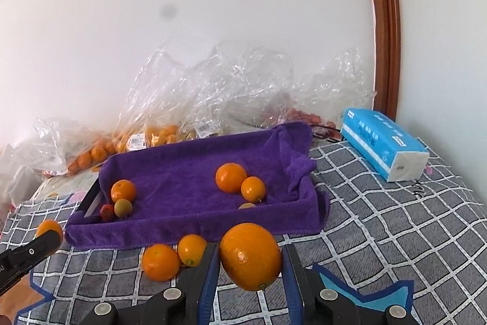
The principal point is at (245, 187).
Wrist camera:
Express the location of the blue tissue pack relative to the camera as a 3D vector in m, with the axes being x forward, y left, z up. Answer: (0.302, -0.195, 0.073)
Relative to the camera, where is the smaller kumquat? Axes are x forward, y left, z up; units are m. Answer: (0.290, -0.003, 0.002)
